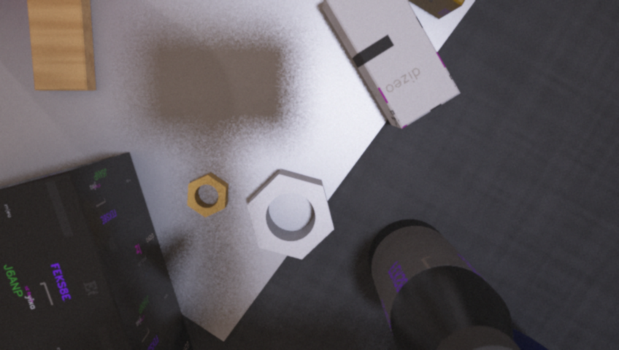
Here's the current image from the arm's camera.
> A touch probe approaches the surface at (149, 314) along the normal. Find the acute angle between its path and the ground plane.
roughly 0°
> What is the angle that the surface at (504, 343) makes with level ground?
roughly 90°
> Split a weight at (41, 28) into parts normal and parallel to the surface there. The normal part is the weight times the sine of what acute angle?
roughly 90°
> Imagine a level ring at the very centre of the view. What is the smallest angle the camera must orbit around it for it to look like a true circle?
roughly 9°
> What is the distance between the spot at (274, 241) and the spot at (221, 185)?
roughly 1.6 inches
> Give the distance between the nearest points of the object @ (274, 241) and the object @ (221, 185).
roughly 0.5 inches
